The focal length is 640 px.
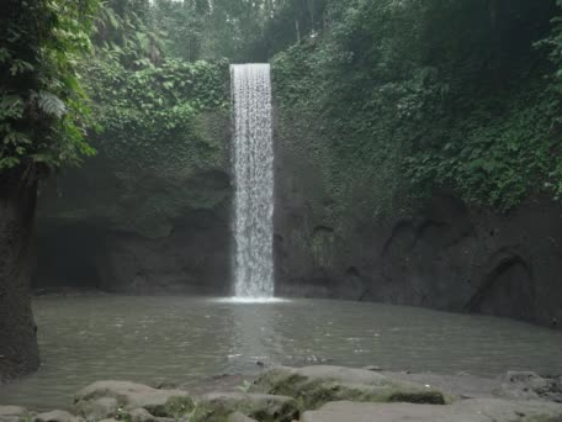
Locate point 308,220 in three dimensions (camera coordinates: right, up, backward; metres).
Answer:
(0.84, -0.28, -19.43)

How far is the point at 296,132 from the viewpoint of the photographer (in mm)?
20320

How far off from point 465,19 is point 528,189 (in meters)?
5.42

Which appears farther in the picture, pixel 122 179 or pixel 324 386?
pixel 122 179

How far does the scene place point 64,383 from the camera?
6.79 meters

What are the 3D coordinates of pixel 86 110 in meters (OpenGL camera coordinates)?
(-2.59, 1.34, -8.44)

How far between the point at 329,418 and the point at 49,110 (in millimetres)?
4754

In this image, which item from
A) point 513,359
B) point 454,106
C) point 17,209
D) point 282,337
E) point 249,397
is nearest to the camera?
point 249,397

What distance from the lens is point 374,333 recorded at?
35.9ft

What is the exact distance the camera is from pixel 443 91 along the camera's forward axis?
624 inches

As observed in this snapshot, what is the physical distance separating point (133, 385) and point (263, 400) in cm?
159

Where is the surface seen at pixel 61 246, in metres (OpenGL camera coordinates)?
(-7.31, -1.17, -20.97)

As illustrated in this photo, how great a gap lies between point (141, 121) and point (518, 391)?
1593cm

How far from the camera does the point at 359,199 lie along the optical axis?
59.3ft

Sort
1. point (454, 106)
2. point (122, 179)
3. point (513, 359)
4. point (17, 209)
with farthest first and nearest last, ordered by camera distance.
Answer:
point (122, 179) > point (454, 106) > point (513, 359) > point (17, 209)

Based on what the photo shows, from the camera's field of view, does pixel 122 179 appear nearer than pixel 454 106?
No

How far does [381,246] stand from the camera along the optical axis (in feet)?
56.7

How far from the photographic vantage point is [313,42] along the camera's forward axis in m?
21.6

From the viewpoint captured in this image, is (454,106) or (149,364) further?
(454,106)

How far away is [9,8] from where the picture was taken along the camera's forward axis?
7.44 metres

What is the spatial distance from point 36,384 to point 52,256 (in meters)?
15.2

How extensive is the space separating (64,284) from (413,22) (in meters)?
13.6

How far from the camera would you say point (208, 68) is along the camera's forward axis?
70.8 ft
